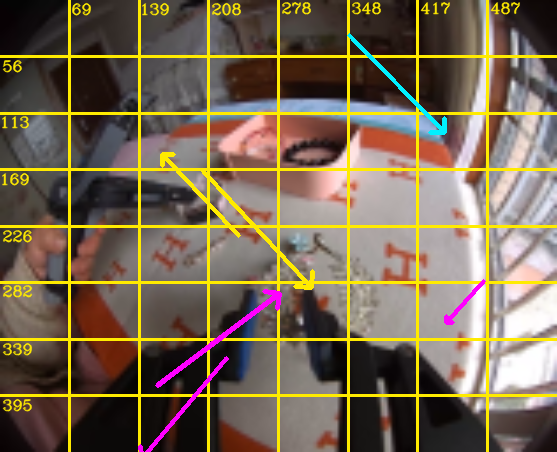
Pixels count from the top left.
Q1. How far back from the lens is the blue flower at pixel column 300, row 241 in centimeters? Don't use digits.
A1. twenty centimetres

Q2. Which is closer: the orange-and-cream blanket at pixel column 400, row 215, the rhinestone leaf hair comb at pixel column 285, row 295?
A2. the rhinestone leaf hair comb

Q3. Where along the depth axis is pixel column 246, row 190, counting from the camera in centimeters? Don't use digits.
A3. twenty-eight centimetres

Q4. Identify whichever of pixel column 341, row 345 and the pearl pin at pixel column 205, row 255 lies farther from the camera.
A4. the pearl pin at pixel column 205, row 255

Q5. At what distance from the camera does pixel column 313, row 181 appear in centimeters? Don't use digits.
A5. twenty-two centimetres

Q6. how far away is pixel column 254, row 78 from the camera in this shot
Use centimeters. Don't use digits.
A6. ninety-nine centimetres

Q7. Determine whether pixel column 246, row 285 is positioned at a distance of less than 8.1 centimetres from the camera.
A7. no

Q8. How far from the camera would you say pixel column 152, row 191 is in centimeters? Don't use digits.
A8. sixteen centimetres

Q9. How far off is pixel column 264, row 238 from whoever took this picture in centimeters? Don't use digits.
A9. twenty-two centimetres

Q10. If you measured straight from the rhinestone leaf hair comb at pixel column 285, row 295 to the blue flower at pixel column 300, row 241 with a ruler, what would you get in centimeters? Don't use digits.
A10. seven centimetres

